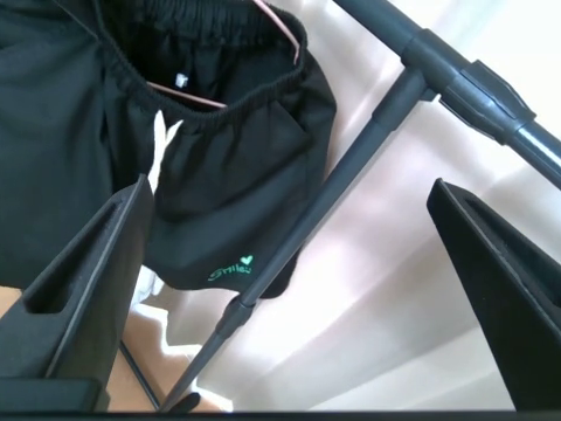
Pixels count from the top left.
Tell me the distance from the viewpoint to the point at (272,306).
0.859 m

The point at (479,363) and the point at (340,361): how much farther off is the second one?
0.224 m

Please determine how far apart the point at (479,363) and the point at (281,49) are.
0.526 m

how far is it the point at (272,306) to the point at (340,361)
0.189 m

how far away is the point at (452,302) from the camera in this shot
0.534 m

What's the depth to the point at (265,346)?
0.951 m

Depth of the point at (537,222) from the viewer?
0.425 m

